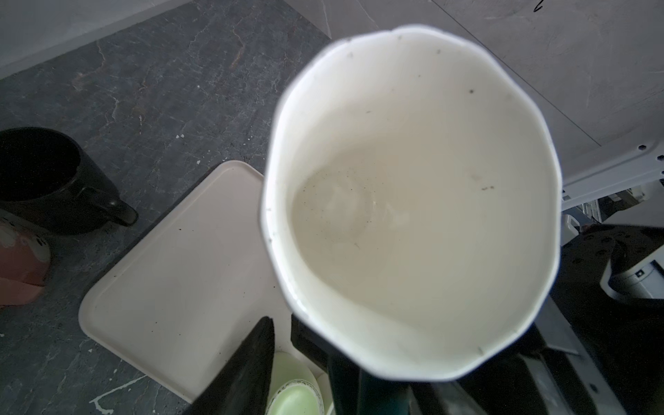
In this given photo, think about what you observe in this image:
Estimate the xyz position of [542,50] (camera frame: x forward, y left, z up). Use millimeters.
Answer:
(503, -458, 296)

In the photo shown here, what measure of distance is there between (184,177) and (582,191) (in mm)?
567

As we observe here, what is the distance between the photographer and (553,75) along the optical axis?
1.717 feet

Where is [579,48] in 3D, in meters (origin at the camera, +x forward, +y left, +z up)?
(0.478, -0.510, 0.284)

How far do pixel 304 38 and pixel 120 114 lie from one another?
1.427 feet

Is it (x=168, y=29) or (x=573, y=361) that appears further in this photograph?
(x=168, y=29)

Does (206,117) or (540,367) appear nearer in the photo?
(540,367)

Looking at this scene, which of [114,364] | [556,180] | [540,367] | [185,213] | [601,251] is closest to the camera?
[556,180]

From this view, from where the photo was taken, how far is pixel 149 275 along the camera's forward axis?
0.299 m

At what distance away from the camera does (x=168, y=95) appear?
1.327 feet

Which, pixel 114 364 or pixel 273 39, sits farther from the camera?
pixel 273 39

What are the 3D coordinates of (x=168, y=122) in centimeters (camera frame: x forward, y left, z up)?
(38.6, 27.3, 11.5)

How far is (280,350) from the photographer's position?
319mm

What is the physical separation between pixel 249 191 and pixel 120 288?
0.641 ft

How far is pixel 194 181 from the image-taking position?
36.7 cm

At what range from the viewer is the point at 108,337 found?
0.860ft

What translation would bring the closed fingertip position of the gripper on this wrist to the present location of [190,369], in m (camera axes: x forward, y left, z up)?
(0.185, 0.170, -0.143)

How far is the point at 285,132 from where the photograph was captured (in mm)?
49

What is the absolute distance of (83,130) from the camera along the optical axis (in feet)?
1.107

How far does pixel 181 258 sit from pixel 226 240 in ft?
0.195

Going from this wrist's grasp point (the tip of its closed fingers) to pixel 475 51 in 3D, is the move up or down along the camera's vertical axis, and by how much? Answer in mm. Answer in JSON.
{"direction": "up", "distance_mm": 83}

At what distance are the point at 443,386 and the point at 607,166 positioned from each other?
394 millimetres

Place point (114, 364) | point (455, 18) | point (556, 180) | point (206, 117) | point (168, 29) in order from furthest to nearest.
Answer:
point (455, 18), point (168, 29), point (206, 117), point (114, 364), point (556, 180)

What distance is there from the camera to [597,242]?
175 mm

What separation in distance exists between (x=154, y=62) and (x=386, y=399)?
0.563 m

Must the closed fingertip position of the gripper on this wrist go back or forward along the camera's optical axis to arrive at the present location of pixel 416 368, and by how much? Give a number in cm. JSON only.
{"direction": "back", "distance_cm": 3.9}

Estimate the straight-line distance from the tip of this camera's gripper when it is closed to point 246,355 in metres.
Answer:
0.034
